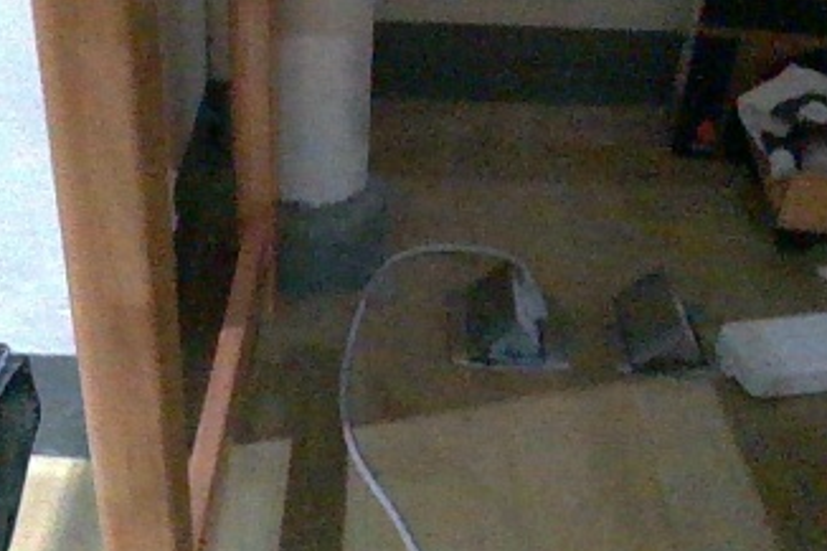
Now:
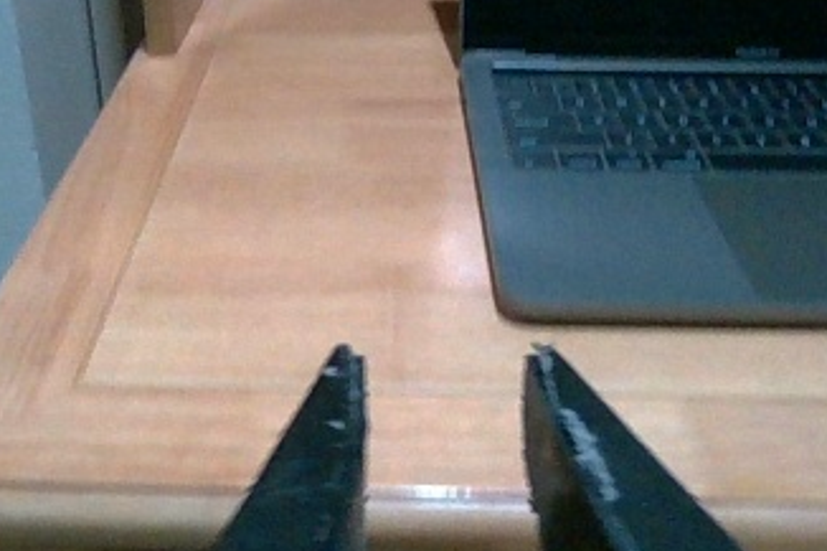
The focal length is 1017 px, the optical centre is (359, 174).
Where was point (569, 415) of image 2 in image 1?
on the gripper
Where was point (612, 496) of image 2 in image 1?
on the gripper
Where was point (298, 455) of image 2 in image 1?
on the gripper
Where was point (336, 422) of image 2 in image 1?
on the gripper
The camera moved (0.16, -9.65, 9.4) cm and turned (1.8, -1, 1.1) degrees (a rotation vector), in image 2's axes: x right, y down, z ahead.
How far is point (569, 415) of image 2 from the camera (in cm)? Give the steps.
Same point in image 1: it moves with the camera, so can't triangulate
Depth ≈ 8.5 cm
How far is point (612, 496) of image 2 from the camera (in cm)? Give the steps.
Same point in image 1: it moves with the camera, so can't triangulate
Depth ≈ 7.6 cm
